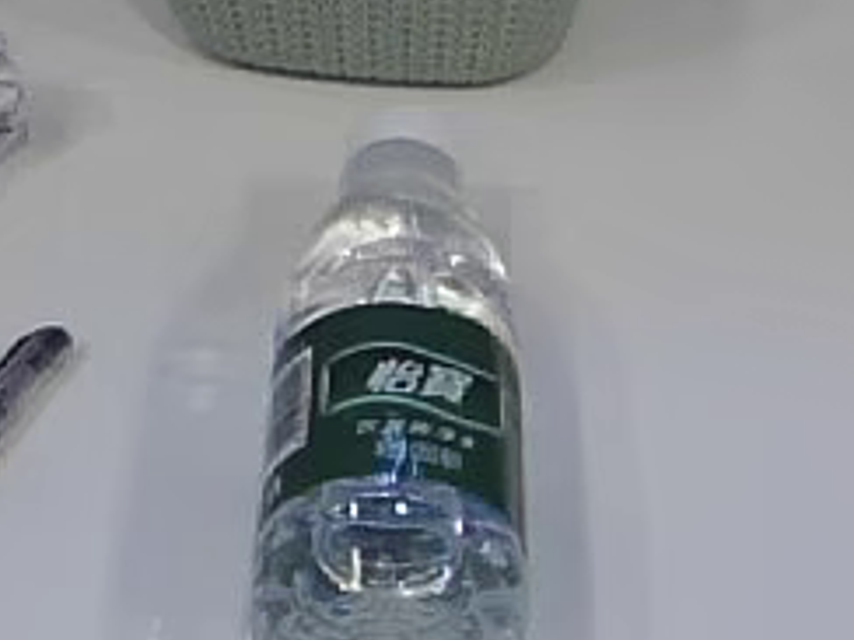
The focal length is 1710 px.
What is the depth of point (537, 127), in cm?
53.2
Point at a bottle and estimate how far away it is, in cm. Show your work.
Position in the image: (393, 571)
Endpoints: (271, 426), (519, 426)
Size in the image = 519 - 271 = 248 px
Physical size ≈ 5.6 cm
Distance from the camera = focal length * physical size / size in the image = 1710 * 5.6 / 248 = 38.6 cm
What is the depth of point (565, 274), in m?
0.490
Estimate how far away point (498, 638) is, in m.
0.361
